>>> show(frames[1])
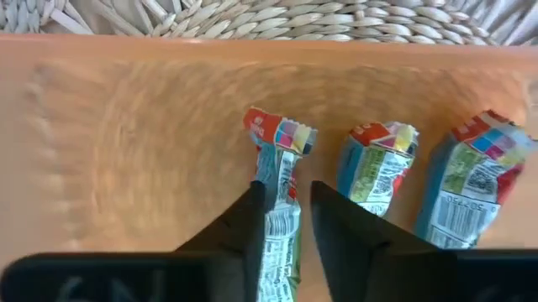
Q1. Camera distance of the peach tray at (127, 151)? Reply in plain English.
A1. Roughly 0.140 metres.

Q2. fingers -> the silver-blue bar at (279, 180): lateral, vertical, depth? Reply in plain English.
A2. 0.006 metres to the left, 0.007 metres up and 0.001 metres back in the hand's frame.

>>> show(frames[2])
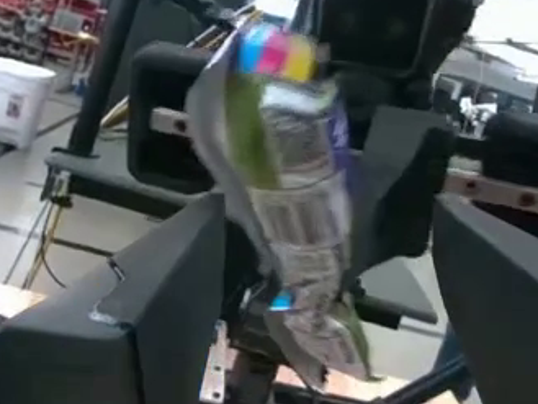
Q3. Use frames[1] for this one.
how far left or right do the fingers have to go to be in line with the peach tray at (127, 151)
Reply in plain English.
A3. Roughly 0.083 metres to the left for the peach tray at (127, 151).

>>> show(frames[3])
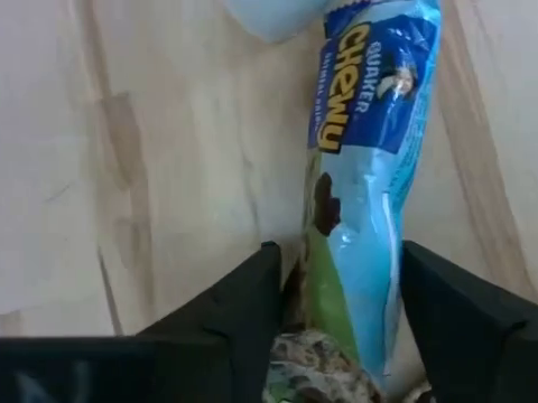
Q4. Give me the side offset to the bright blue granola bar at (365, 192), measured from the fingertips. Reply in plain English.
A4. That's 0.001 metres to the right.

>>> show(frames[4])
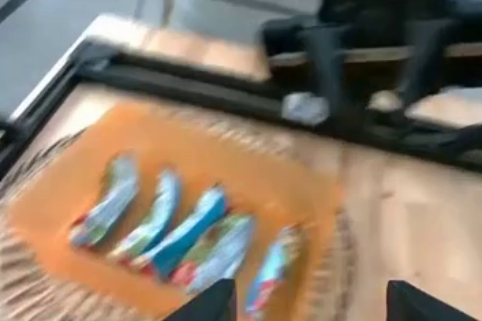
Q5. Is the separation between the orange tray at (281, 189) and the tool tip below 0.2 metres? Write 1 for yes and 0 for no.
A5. 0

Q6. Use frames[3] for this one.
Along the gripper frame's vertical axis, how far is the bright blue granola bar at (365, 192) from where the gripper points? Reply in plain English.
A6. Should be 0.029 metres up.

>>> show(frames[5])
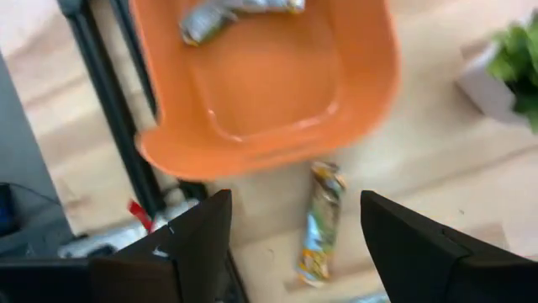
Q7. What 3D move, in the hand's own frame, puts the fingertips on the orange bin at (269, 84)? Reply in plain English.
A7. Should be 0.013 metres to the left, 0.026 metres up and 0.203 metres forward.

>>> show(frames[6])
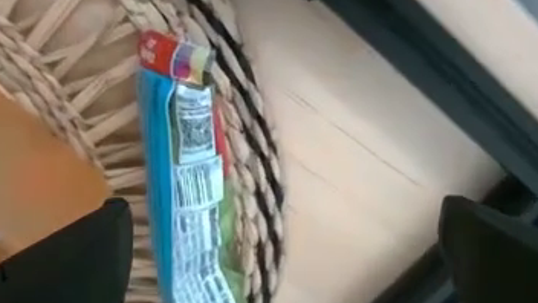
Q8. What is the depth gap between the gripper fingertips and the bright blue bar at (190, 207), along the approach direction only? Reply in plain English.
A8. 0.051 metres ahead.

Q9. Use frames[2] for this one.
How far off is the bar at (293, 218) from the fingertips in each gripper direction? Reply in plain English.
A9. Roughly 0.007 metres to the left, 0.007 metres down and 0.012 metres forward.

